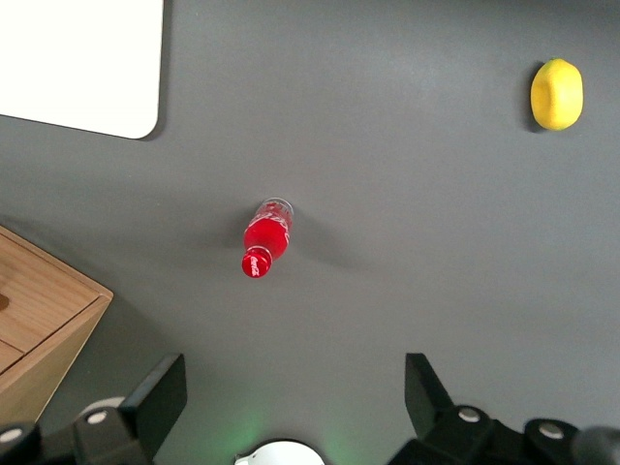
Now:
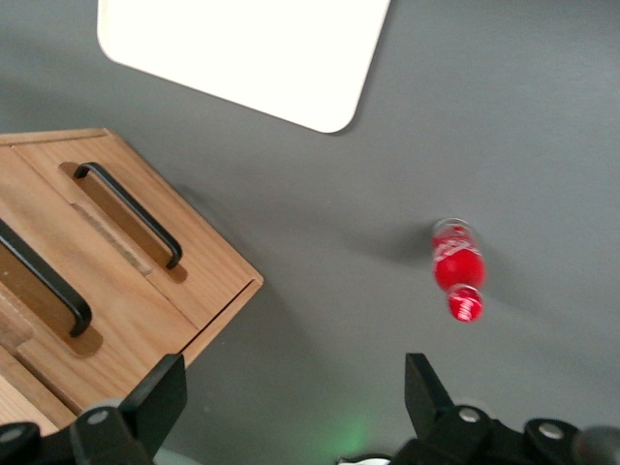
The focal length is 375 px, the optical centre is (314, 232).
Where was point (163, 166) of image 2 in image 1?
out of view
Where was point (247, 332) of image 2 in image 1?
[112, 353]
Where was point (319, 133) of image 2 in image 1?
[131, 139]
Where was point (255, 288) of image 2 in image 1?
[103, 303]
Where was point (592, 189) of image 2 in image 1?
[374, 152]
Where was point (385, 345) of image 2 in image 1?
[246, 330]
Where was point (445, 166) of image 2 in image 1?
[252, 152]
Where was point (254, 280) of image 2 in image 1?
[101, 296]
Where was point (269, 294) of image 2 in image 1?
[123, 305]
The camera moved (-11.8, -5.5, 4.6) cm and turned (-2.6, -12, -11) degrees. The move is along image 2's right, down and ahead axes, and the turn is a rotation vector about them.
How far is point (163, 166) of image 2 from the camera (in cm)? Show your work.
In image 1: out of view, so can't triangulate
Depth ≈ 58.0 cm
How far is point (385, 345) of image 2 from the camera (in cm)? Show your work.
In image 1: (246, 330)
Lens distortion: small
Corrected for the turn = (246, 330) rotated by (2.6, 12, 11) degrees = (310, 303)
Shift in x = 310 − 385 = -75 px
Pixels from centre = 310 − 314 = -4 px
Depth = (focal length × move right − pixels from centre × move ahead) / shift = (375 × (-11.8) − (-4) × 4.6) / (-75) = (-4425 − (-18.4)) / (-75) = -4406.6 / (-75) = 58.8 cm
